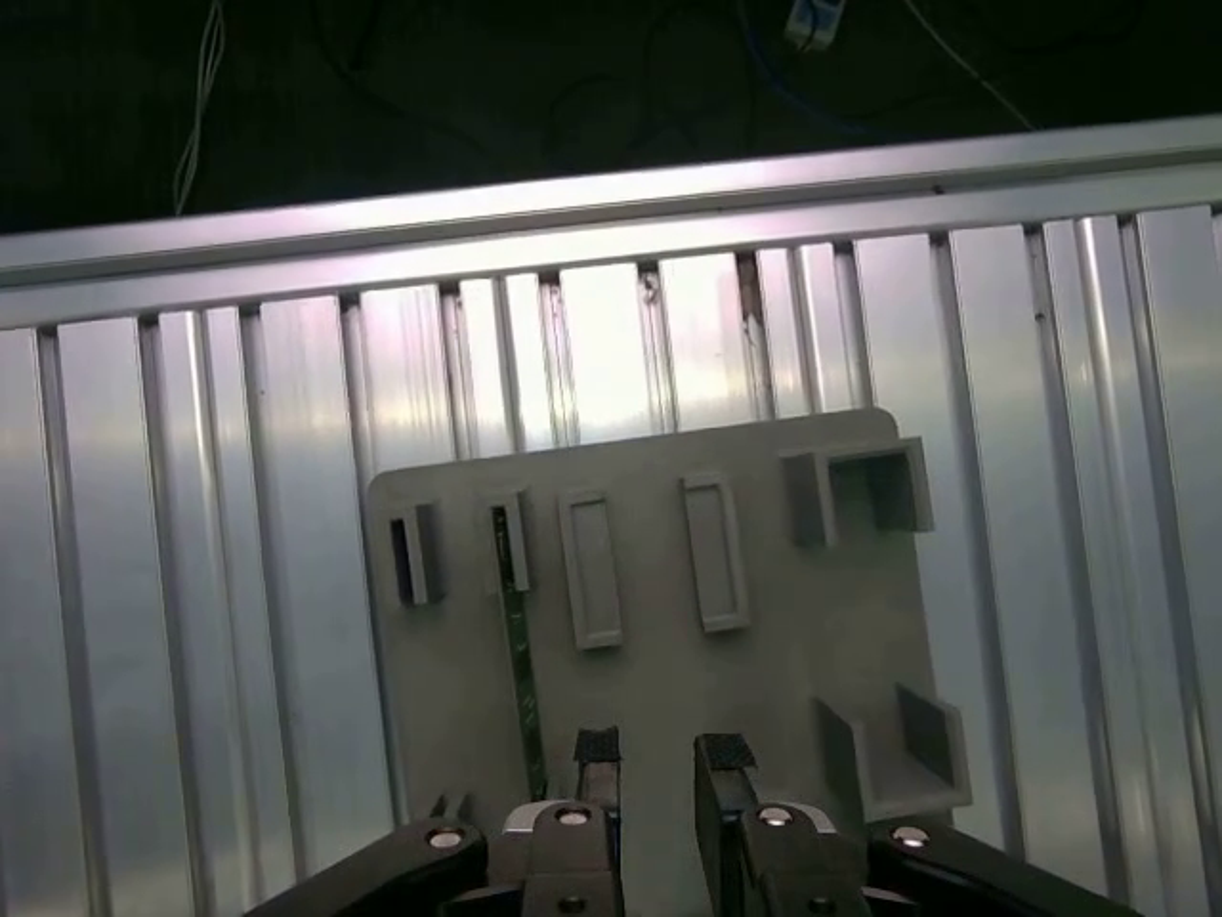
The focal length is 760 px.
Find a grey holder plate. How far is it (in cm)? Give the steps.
Position in the image: (684, 606)
Edge pixels: (392, 712), (924, 642)
Size in pixels = sqrt((924 - 392)^2 + (712 - 642)^2) = 537 px
Real size: about 20.5 cm
Depth = focal length * real size / size in pixels = 760 * 20.5 / 537 = 29.0 cm
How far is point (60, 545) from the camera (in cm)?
29.4
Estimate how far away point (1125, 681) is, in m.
0.300
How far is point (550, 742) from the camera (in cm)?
28.5
